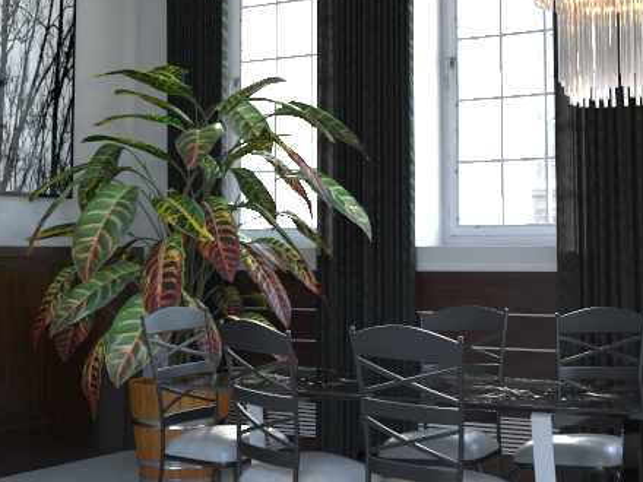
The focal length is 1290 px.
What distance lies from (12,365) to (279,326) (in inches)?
57.9

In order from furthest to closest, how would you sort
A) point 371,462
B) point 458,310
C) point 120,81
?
point 120,81 → point 458,310 → point 371,462

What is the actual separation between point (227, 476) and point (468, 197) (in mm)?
1980

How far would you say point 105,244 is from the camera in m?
6.21

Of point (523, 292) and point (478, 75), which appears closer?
point (523, 292)

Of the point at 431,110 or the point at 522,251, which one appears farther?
the point at 431,110

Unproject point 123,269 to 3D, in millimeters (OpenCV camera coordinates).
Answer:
(-989, 138, 6553)

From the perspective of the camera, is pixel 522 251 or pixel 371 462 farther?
pixel 522 251

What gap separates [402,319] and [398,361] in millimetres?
222

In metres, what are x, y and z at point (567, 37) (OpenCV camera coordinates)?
(0.85, -0.70, 4.38)

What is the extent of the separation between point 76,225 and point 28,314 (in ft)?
3.52

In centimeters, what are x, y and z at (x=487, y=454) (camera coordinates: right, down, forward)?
(65, 83, 509)

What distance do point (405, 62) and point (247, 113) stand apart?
3.35 feet

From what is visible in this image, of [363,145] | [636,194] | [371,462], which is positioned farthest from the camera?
[363,145]

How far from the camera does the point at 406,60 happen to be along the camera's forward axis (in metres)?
6.85

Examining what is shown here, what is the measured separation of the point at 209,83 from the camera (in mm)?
7653

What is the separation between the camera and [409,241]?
6.84m

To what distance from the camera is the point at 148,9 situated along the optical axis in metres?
8.03

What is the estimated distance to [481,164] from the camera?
7.09 m

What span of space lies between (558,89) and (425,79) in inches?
37.5

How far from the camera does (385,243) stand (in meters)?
6.92

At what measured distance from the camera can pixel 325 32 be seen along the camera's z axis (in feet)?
23.5

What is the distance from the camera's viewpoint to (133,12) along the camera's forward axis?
804 centimetres
